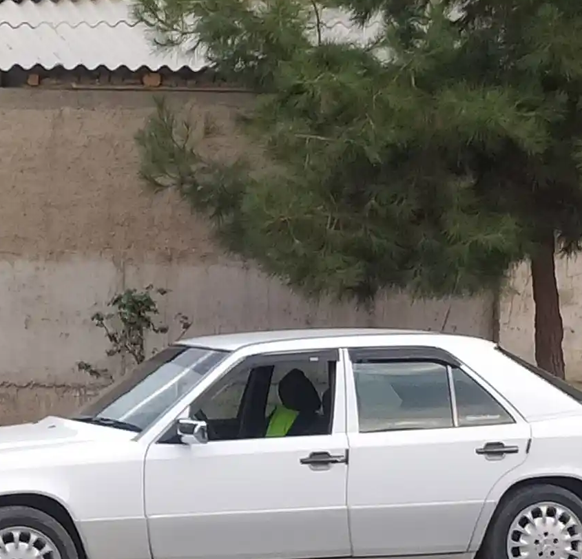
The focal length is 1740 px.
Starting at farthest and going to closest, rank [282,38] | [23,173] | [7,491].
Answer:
[23,173] > [282,38] > [7,491]

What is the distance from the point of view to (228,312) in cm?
1287

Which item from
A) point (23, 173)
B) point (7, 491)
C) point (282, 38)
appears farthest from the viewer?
point (23, 173)

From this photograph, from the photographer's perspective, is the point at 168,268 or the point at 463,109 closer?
the point at 463,109

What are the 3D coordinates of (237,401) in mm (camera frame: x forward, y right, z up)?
(8766, -268, -616)

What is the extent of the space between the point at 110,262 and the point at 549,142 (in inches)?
159

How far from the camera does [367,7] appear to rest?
10.4 meters

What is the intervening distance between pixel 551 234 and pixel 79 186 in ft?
12.4

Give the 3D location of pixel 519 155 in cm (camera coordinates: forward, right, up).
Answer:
(1030, 136, 74)

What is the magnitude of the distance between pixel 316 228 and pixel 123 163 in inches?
121

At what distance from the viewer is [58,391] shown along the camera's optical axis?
503 inches

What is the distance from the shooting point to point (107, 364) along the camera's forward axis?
12804mm

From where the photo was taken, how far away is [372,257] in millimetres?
10244

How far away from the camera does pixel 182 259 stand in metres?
12.8

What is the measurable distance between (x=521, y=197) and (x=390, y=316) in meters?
2.64

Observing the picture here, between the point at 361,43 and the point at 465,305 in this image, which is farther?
the point at 465,305

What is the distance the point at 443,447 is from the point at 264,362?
100cm

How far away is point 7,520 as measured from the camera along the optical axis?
8277 millimetres

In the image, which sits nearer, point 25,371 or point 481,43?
point 481,43

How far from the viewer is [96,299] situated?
12751 millimetres

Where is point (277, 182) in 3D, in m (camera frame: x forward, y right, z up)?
(10.16, -0.08, 0.57)

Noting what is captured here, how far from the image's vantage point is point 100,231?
12762 mm

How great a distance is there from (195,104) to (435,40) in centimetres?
320
